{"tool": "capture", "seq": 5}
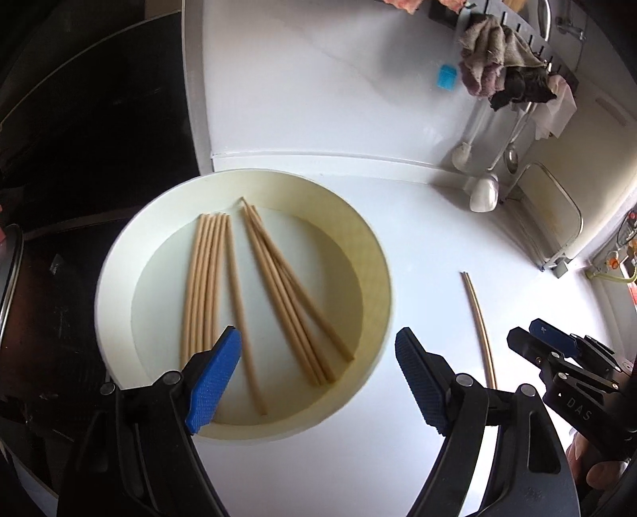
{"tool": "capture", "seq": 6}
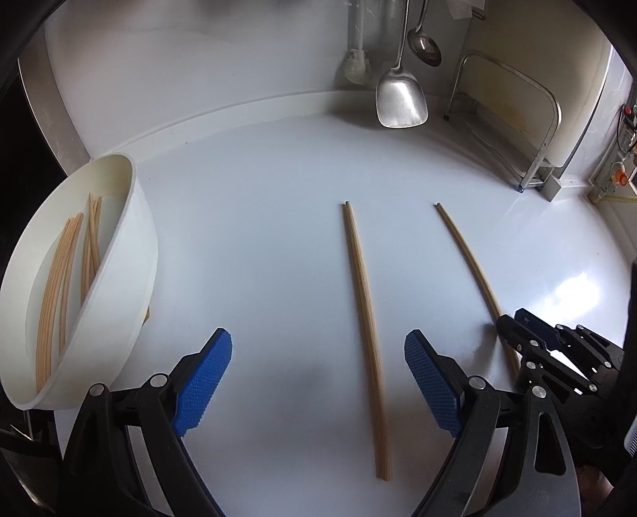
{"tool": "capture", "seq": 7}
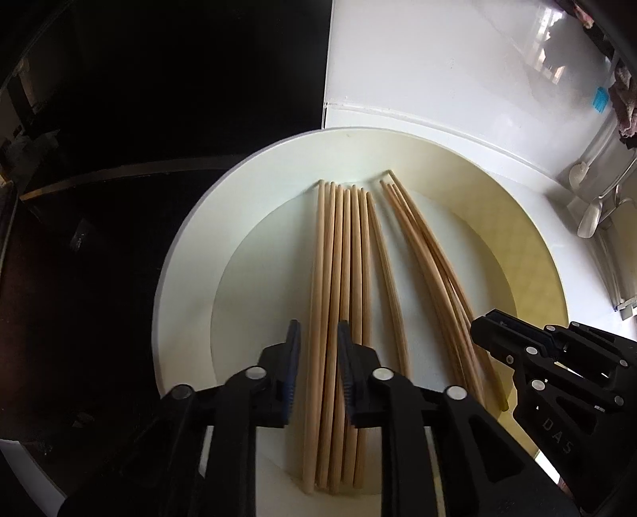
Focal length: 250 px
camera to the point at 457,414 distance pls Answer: 2.1 inches
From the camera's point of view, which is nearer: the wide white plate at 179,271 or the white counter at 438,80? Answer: the wide white plate
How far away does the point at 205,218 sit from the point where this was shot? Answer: 5.5 inches
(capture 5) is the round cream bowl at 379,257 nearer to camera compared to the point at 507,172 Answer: yes
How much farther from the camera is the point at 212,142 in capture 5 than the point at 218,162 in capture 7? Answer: 3.7 inches
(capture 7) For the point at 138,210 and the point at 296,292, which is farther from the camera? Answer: the point at 138,210
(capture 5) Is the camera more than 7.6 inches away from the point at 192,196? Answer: yes
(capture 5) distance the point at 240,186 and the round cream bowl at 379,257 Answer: 7.5 inches
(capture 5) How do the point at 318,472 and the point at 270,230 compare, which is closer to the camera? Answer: the point at 318,472
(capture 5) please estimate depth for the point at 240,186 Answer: 11.4 inches
